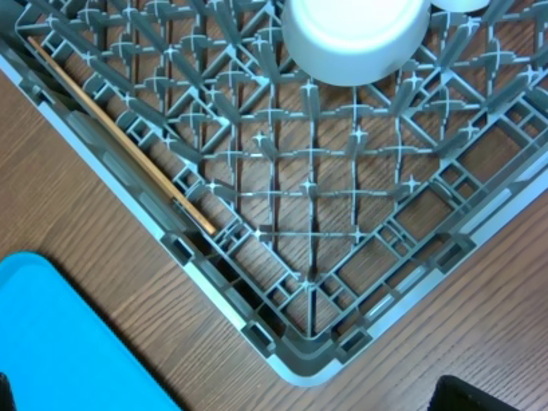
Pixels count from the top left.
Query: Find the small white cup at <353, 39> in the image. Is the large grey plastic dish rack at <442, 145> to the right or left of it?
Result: right
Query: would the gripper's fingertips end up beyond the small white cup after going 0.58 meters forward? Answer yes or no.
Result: yes
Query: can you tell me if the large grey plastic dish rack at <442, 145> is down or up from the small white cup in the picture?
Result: down
